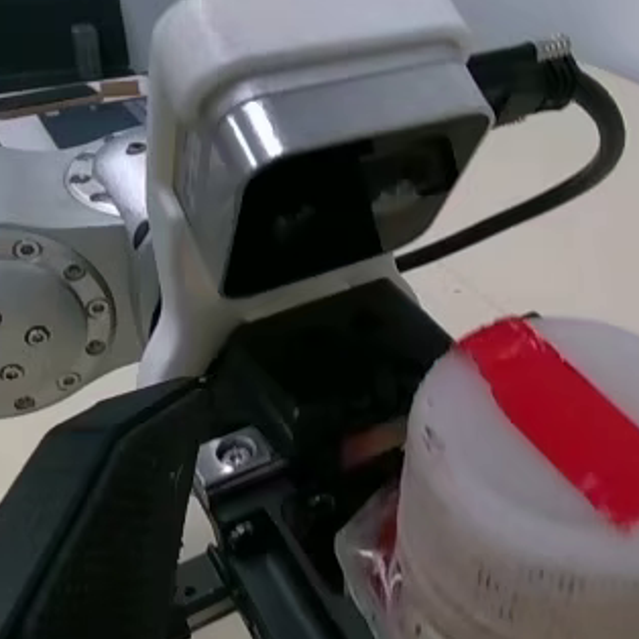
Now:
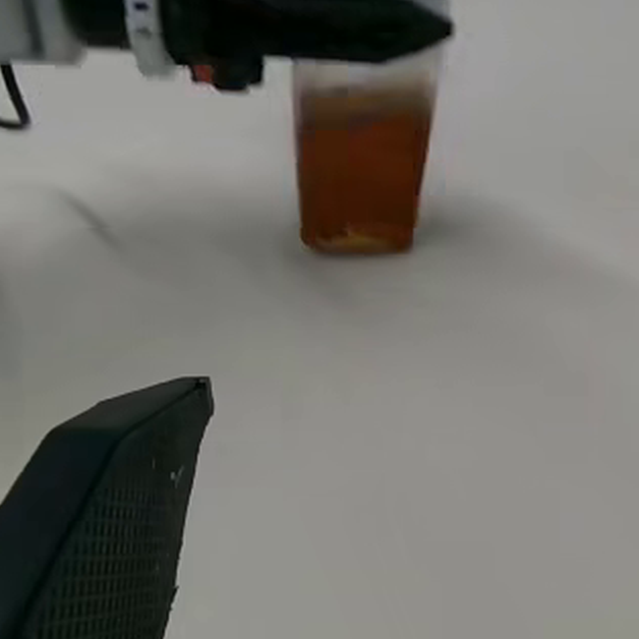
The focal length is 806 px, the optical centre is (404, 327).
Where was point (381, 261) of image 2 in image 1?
hidden
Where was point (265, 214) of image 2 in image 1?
hidden
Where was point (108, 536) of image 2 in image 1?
on the gripper
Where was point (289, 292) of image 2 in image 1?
hidden
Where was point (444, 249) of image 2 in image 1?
hidden
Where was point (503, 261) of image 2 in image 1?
hidden
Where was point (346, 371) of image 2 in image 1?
hidden
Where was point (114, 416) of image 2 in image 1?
on the gripper
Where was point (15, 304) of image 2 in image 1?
hidden
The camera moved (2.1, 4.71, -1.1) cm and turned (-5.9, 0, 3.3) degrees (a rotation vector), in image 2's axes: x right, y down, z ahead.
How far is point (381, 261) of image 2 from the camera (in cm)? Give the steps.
Match in image 1: hidden, so can't triangulate
Estimated depth ≈ 35.3 cm
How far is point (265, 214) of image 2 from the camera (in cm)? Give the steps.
Match in image 1: hidden, so can't triangulate
Estimated depth ≈ 38.5 cm
